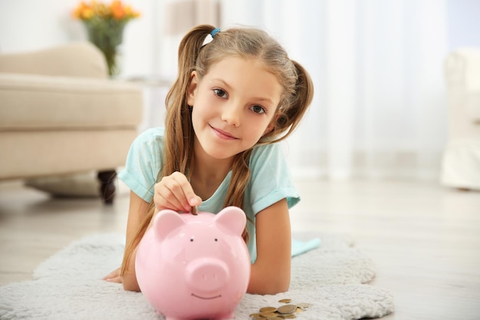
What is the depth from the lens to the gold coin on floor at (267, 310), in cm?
95.5
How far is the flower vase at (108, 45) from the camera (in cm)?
335.4
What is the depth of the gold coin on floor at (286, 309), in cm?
95.1
